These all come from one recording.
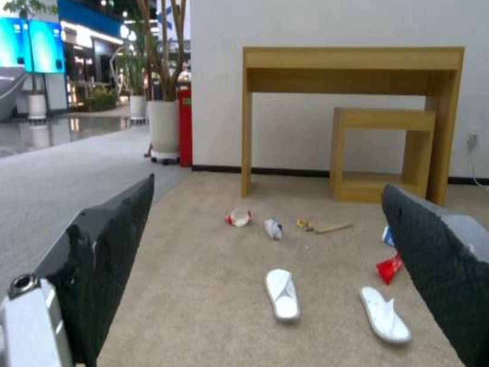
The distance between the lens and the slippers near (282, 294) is 3 feet.
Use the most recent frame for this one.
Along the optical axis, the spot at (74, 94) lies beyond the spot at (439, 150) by 17 feet.
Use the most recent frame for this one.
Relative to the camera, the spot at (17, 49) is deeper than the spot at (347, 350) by 18 feet.
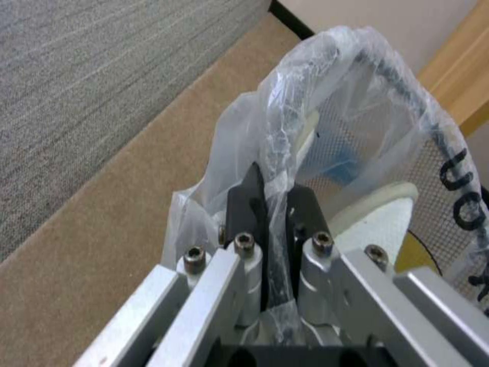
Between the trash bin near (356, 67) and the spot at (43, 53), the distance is 2 feet.
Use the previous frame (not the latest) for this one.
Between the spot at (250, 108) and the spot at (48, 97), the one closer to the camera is the spot at (250, 108).
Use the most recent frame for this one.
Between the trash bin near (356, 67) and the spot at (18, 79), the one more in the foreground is the trash bin near (356, 67).
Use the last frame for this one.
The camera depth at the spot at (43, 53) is 2 feet.
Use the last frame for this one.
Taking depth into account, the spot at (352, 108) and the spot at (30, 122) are 2 feet apart.
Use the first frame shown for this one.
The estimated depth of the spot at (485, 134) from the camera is 7 feet.
